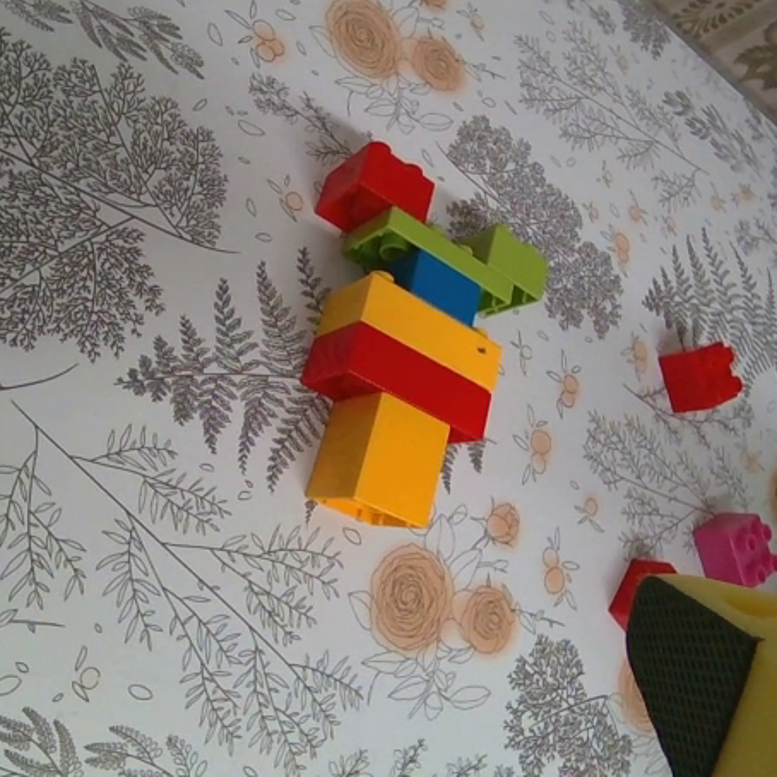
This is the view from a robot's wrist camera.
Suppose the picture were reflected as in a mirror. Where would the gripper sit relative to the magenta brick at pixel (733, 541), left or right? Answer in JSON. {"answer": "right"}
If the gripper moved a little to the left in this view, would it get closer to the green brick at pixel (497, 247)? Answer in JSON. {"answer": "no"}
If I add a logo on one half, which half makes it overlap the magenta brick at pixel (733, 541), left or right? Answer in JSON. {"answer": "right"}
